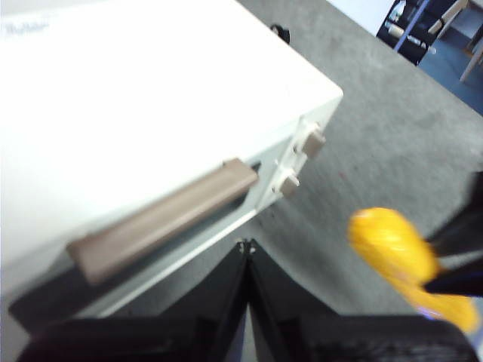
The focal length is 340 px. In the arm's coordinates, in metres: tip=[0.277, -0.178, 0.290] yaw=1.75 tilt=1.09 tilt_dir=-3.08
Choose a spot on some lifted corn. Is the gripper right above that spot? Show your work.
Lifted corn: at (396, 253)
Where the gripper would land: (217, 333)
Offset right in the picture ≈ 0.131 m
Offset up in the picture ≈ 0.069 m
Picture right, in the arm's axes = (cos(yaw), sin(yaw)) = (cos(1.75), sin(1.75)) = (-0.178, 0.984)
Picture up, in the arm's axes = (-sin(yaw), cos(yaw)) = (-0.984, -0.178)
Move = offset right × picture right + offset up × picture up = 0.131 × (-0.178, 0.984) + 0.069 × (-0.984, -0.178) = (-0.091, 0.117) m
New position = tip + move = (0.277, -0.178) + (-0.091, 0.117) = (0.186, -0.061) m
Length of the move = √((-0.091)² + 0.117²) = 0.148 m
Lined up (within 0.02 m)? 0.148 ≥ 0.02, so no
